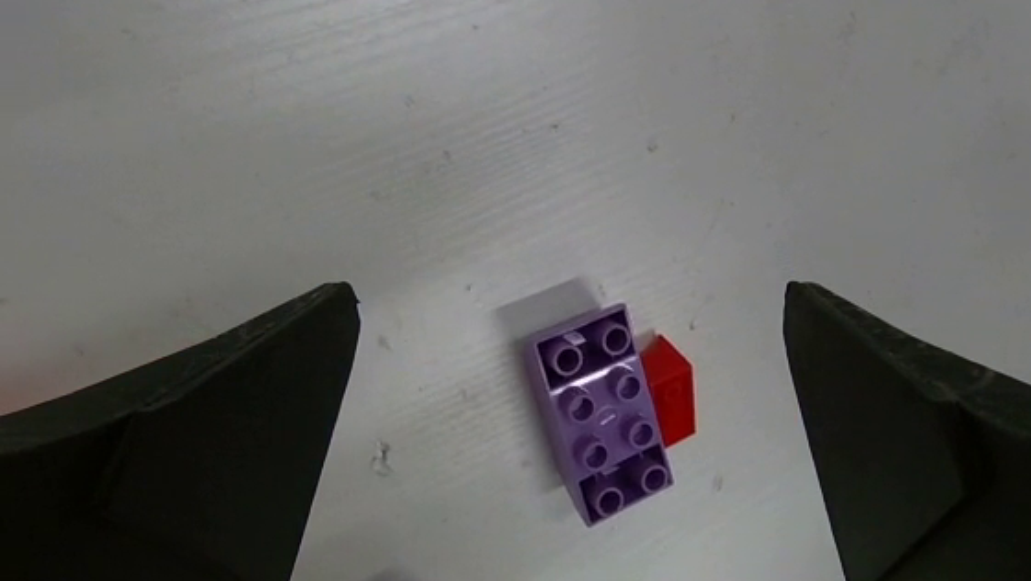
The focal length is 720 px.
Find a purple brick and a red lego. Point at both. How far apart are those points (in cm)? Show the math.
Purple brick: at (585, 374), depth ~ 21.5 cm
Red lego: at (668, 370), depth ~ 23.0 cm
Gap in the image plane ~ 2.6 cm
Depth gap = 23.0 - 21.5 = 1.5 cm
Straight-line distance = sqrt(gap in the image plane**2 + depth gap**2) = sqrt(2.6**2 + 1.5**2) = 3.0 cm
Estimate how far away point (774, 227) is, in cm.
26.1
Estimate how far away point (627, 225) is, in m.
0.24
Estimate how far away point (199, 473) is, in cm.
9.3
